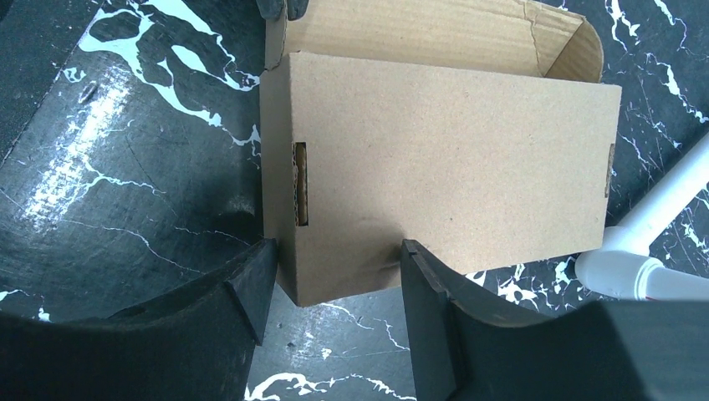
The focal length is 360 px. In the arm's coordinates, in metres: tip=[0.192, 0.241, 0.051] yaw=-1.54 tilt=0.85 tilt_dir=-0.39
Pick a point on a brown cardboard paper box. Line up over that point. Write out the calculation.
Brown cardboard paper box: pixel (439, 110)
Going straight down, the gripper lands at: (336, 247)
Offset right in the picture: about 0.041 m
Offset up in the picture: about 0.056 m
Picture right, in the arm's axes = (cos(yaw), sin(yaw)) = (cos(-1.54), sin(-1.54)) = (0.031, -1.000)
Picture up, in the arm's axes = (-sin(yaw), cos(yaw)) = (1.000, 0.031)
Move = offset right * picture right + offset up * picture up = 0.041 * (0.031, -1.000) + 0.056 * (1.000, 0.031) = (0.057, -0.039) m
Goal = tip + move = (0.192, 0.241) + (0.057, -0.039) = (0.249, 0.202) m
Length of the move = sqrt(0.057^2 + (-0.039)^2) = 0.069 m
Already lined up (within 0.02 m)? 0.069 >= 0.02, so no
